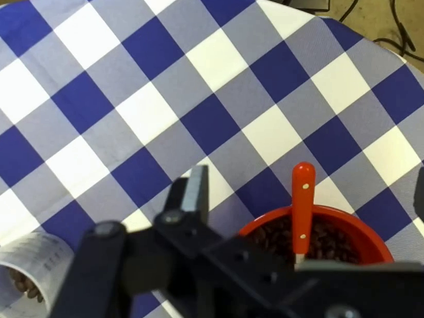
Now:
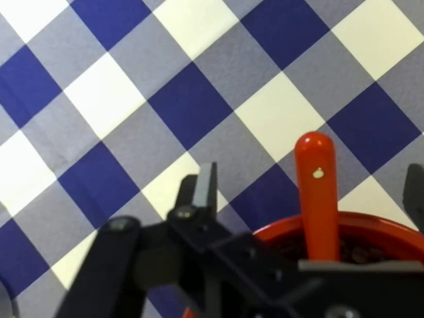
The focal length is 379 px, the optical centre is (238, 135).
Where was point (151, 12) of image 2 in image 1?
[184, 54]
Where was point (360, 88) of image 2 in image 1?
[326, 119]
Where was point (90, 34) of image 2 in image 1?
[136, 67]
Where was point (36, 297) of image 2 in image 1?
hidden
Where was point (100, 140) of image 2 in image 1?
[144, 145]
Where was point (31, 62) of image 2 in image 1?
[89, 84]
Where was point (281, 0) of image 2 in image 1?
[278, 54]
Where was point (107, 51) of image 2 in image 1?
[150, 80]
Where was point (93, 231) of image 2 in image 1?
[137, 209]
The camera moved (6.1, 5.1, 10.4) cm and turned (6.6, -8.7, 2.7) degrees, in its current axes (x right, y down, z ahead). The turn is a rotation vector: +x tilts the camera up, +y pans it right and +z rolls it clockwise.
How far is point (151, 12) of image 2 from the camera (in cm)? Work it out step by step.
In image 1: (184, 54)
Lens distortion: small
Without the rotation = (184, 54) rotated by (-6.6, 8.7, -2.7) degrees = (240, 101)
Parallax in x = 240 - 151 = 89 px
Pixels from centre = 240 - 238 = 2 px
Depth = (focal length · move right - pixels from centre · move ahead) / parallax = (379 · 6.1 - 2 · 10.4) / 89 = (2311.9 - 20.8) / 89 = 2291.1 / 89 = 25.7 cm
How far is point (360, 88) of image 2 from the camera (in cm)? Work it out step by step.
In image 1: (326, 119)
Lens distortion: small
Without the rotation = (326, 119) rotated by (-6.6, 8.7, -2.7) degrees = (390, 157)
Parallax in y = 157 - 88 = 69 px
Pixels from centre = 157 - 135 = 22 px
Depth = (focal length · move down - pixels from centre · move ahead) / parallax = (379 · 5.1 - 22 · 10.4) / 69 = (1932.9 - 228.8) / 69 = 1704.1 / 69 = 24.7 cm
